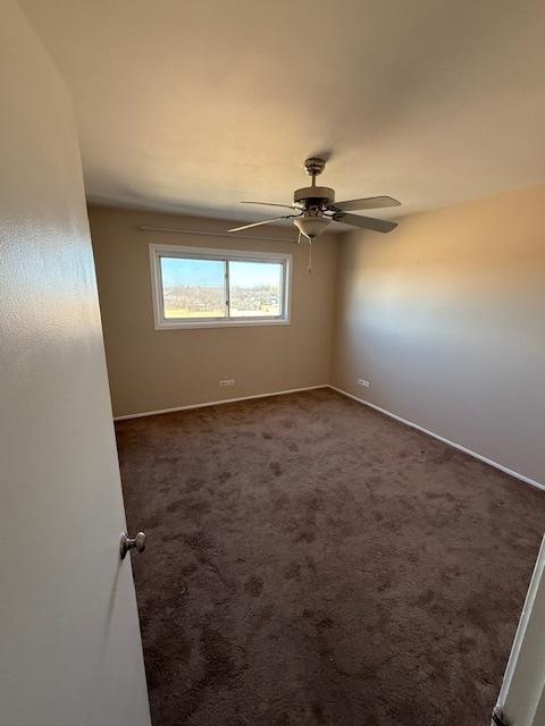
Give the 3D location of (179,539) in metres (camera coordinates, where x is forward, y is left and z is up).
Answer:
(2.06, 0.60, -1.14)

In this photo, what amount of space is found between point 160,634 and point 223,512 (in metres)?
0.86

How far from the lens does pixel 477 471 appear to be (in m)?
2.85

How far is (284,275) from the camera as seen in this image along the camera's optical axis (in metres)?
4.40

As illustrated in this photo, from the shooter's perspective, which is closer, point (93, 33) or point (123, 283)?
point (93, 33)

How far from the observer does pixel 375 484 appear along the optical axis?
8.67 feet

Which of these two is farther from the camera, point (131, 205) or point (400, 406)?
point (400, 406)

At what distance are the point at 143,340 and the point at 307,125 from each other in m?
2.88

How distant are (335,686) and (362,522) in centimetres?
101

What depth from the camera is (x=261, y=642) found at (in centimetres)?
147

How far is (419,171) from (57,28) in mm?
2046

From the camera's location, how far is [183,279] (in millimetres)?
3820

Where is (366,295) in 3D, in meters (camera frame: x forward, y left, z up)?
(4.20, -1.23, 0.89)

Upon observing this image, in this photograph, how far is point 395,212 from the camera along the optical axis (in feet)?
11.1

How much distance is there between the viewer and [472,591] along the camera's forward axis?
5.70 ft

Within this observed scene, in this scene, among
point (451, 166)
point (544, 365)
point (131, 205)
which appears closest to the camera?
point (451, 166)

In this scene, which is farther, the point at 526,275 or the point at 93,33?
the point at 526,275

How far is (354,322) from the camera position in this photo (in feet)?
14.5

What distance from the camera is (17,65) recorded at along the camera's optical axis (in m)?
0.52

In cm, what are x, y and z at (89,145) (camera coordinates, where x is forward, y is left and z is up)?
(183, 105, 125)

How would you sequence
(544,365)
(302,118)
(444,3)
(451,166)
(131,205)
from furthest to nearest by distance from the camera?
(131,205)
(544,365)
(451,166)
(302,118)
(444,3)

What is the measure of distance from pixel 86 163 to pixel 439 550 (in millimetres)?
3362

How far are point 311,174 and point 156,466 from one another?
2.64 meters
